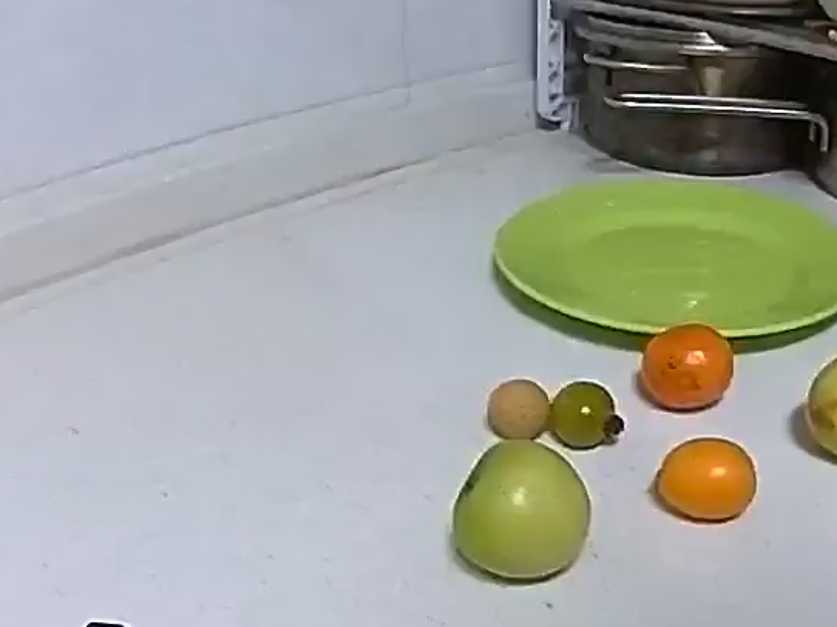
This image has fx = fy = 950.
1. To tow the orange at 711,481 farther from the large green fruit at 522,515, which way should the robot drag it, right or left?
A: right B: left
A
2. Mirror the photo across its vertical centre line. From the large green fruit at 522,515, which way is the orange at 711,481 now, right or left?
A: left B: right
A
